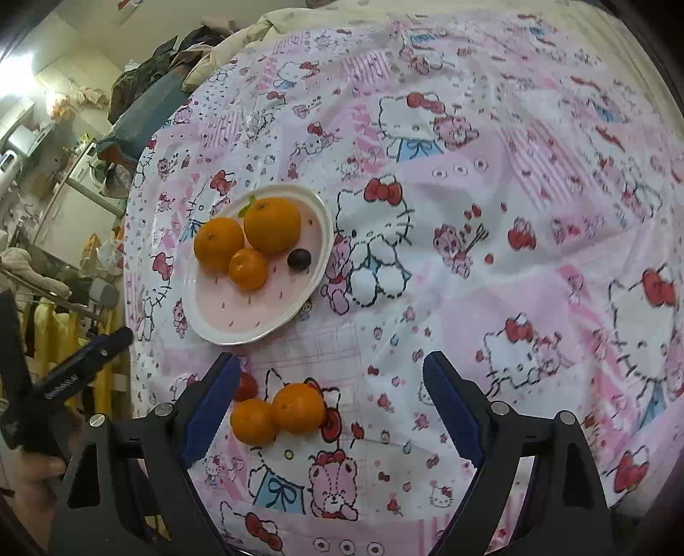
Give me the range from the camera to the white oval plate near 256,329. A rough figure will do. roughly 9 in
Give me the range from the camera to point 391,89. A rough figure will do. roughly 12 in
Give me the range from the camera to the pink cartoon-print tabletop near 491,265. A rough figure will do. roughly 8 in
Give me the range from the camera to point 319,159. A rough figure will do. roughly 12 in
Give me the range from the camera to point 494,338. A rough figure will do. roughly 6 in
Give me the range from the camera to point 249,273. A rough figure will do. roughly 10 in
